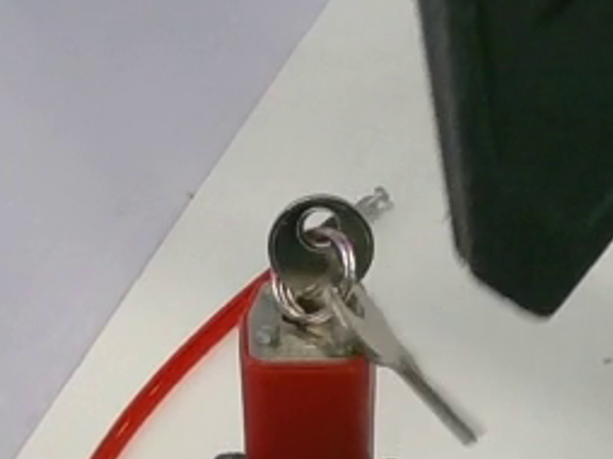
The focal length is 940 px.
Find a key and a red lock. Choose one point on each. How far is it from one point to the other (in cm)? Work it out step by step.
Key: at (355, 310), depth ≈ 12.5 cm
Red lock: at (307, 387), depth ≈ 12.1 cm
Gap in the image plane ≈ 1.2 cm
Depth gap = 12.5 - 12.1 = 0.4 cm
Total distance = sqrt(gap in the image plane^2 + depth gap^2) = sqrt(1.2^2 + 0.4^2) = 1.3 cm
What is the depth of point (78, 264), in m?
0.649
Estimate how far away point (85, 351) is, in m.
0.666
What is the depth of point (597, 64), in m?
0.106
